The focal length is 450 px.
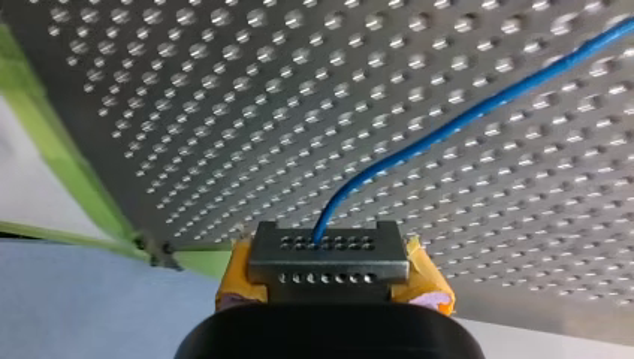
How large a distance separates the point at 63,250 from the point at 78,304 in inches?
3.93

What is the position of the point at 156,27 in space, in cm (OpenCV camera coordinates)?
(-8.8, -8.9, 24.6)

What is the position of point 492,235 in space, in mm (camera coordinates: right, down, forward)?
(118, 29, 306)

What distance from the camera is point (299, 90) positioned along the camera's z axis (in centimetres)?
25.3

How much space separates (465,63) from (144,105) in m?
0.201

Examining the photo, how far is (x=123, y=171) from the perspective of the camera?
35.9cm

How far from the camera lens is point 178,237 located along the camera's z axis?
41.9 centimetres

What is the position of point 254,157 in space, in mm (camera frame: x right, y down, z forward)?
(-44, -23, 307)

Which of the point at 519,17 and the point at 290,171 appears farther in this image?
the point at 290,171

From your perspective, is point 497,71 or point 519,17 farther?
point 497,71

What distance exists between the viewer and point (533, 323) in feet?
1.238

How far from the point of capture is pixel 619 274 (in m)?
0.303

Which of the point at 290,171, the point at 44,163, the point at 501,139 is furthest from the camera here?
the point at 44,163

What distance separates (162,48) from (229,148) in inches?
3.05

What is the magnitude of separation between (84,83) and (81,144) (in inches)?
2.76

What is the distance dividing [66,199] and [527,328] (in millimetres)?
429

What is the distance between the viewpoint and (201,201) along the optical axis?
363 millimetres

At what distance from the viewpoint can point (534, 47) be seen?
0.202 m

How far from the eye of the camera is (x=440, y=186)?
28.3cm

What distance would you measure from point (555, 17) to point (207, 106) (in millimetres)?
193

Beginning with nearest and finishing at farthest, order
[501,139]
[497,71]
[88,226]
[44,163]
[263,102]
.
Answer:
[497,71] → [501,139] → [263,102] → [44,163] → [88,226]

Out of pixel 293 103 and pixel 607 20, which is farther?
pixel 293 103

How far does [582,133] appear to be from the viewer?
229mm
